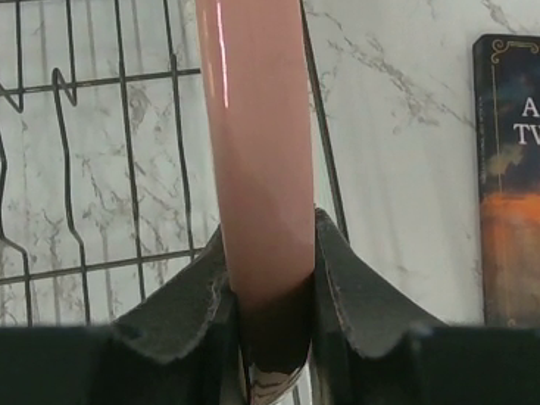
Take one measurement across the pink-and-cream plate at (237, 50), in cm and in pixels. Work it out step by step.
Real size ~ 1.5 cm
Edges: (207, 98), (307, 86)
Size in pixels = sqrt((307 - 207)**2 + (98 - 86)**2) = 101 px
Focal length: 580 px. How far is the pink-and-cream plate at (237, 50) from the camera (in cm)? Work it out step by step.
Distance from the camera = focal length * real size / size in pixels = 580 * 1.5 / 101 = 8.6 cm
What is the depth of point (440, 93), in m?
0.396
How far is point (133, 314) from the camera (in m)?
0.083
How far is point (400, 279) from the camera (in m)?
0.359
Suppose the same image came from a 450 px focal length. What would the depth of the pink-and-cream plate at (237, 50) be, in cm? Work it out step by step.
Distance from the camera = focal length * real size / size in pixels = 450 * 1.5 / 101 = 6.7 cm
